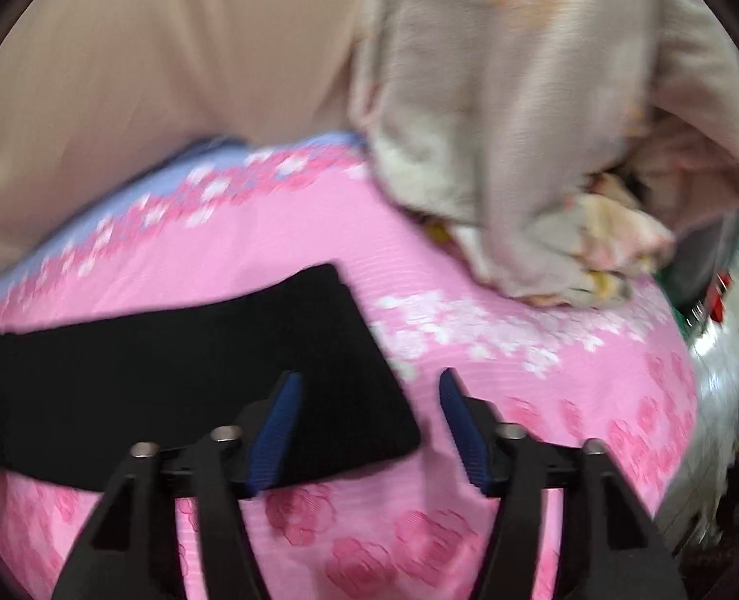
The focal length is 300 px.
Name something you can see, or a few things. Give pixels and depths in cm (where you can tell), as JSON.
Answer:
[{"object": "crumpled grey flowered blanket", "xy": [514, 151], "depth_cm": 17.7}, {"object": "bare sheet", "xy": [514, 417]}, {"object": "pants", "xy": [175, 360], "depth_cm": 16.6}]

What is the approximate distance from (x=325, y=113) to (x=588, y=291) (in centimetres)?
37.7

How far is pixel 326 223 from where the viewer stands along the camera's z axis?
10.17 inches

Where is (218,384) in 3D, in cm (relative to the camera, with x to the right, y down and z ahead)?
(-8.9, 5.1, 15.6)

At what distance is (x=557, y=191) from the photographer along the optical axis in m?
0.18

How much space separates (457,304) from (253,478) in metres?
0.17

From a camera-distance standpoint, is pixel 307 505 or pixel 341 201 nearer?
pixel 307 505

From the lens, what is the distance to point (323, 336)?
0.560ft

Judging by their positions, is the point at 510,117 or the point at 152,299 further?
the point at 152,299

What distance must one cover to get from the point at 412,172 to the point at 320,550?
286mm

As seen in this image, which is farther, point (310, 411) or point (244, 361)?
point (244, 361)

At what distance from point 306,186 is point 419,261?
0.16 metres

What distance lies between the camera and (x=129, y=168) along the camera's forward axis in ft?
1.07

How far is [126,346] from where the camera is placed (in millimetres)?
171

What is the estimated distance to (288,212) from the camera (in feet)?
0.89

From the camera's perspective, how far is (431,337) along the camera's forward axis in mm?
182

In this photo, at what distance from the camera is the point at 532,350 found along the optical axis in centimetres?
17.8

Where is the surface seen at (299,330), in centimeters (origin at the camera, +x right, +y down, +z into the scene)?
(-4.2, 1.9, 17.5)
